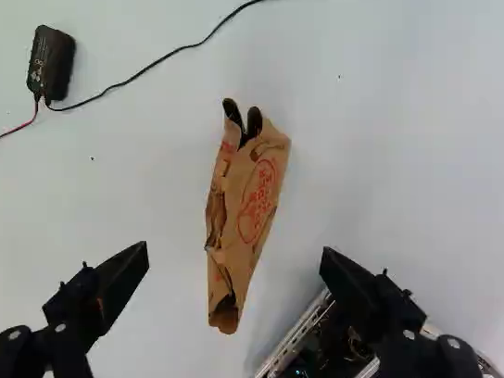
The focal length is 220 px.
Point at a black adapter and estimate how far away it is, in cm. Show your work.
Pixel: (53, 48)
Edges: (44, 99), (57, 29)
Size in the image = √((57 − 44)² + (99 − 29)²) = 71 px
True size ≈ 18.5 cm
Distance from the camera = focal length × true size ÷ size in the image = 220 × 18.5 ÷ 71 = 57.3 cm
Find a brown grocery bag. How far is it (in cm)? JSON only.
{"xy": [250, 165], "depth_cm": 39.1}
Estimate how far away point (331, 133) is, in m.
0.603
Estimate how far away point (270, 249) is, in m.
0.693
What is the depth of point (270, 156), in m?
0.470
